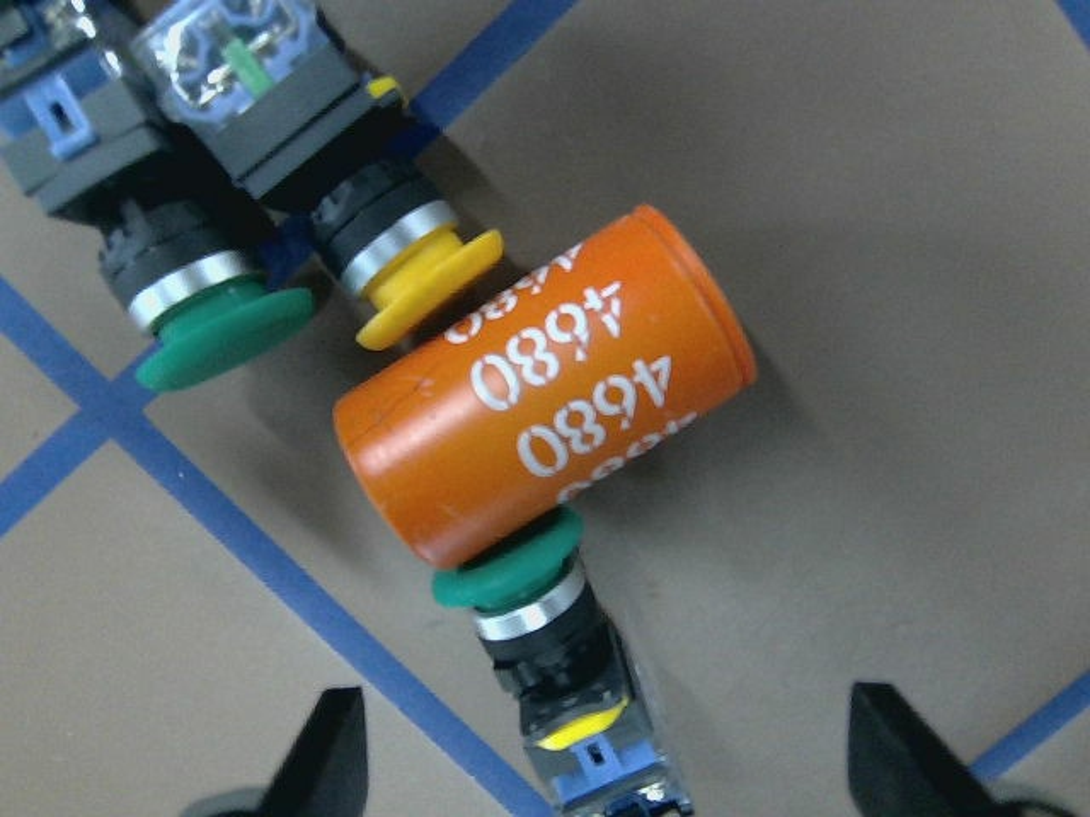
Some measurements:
How wide is the orange cylinder near 615,344 from the gripper's point of view? Use millimeters. Tell me briefly.

The physical width of the orange cylinder near 615,344 comes out to 42 mm.

